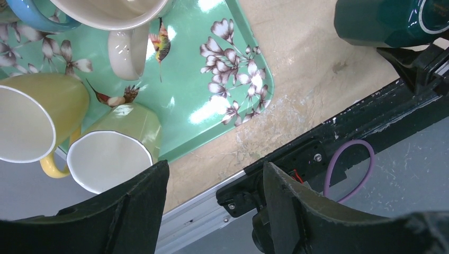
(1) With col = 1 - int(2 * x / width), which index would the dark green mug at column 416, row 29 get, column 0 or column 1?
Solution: column 0
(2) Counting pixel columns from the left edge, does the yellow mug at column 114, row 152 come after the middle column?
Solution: no
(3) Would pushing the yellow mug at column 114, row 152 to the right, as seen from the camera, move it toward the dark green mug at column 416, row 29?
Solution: yes
